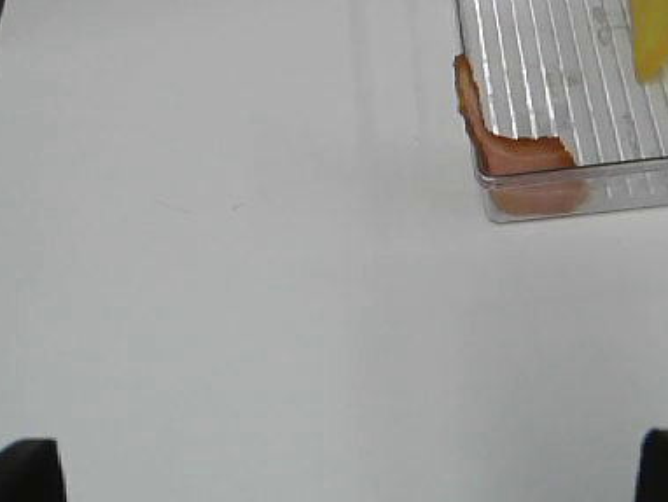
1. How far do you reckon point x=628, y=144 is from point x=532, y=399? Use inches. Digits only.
6.4
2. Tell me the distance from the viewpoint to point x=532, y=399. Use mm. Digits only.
417
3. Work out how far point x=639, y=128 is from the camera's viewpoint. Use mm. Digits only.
486
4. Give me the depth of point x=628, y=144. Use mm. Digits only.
481
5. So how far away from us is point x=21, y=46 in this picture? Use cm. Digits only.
58.7
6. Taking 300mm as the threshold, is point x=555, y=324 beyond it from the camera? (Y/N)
Y
